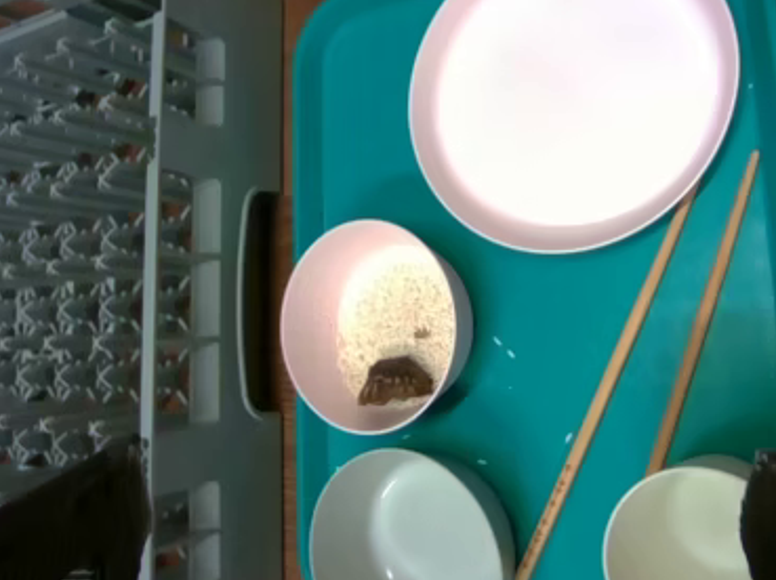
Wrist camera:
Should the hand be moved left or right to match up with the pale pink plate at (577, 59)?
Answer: right
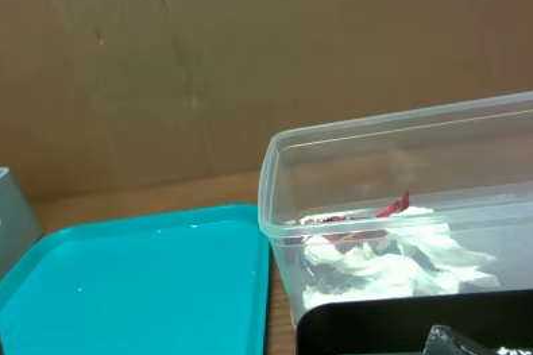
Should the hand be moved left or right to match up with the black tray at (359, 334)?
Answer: right
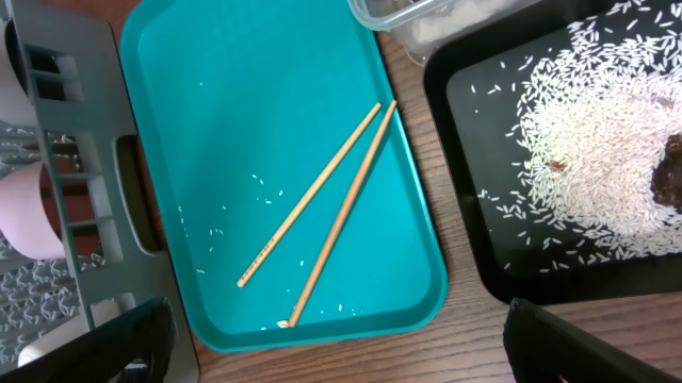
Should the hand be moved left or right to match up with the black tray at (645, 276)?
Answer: right
